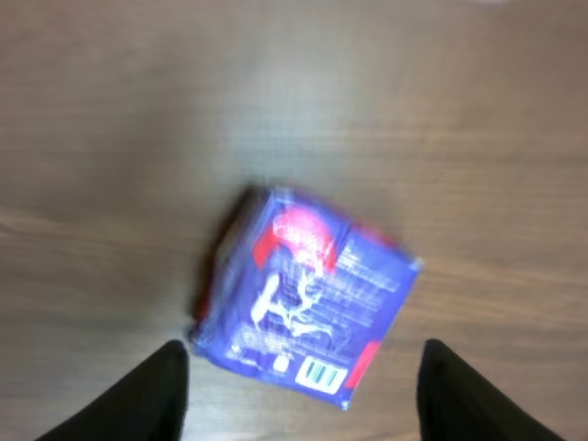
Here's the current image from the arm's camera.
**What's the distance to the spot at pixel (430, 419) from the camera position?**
Roughly 7.5cm.

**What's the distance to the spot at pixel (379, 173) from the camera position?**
Roughly 32.4cm.

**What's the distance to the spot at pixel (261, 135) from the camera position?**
Roughly 29.9cm.

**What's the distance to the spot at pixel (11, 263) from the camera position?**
Roughly 27.5cm.

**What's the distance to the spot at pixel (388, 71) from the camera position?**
Roughly 31.2cm.

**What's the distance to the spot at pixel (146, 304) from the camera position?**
Roughly 29.9cm.

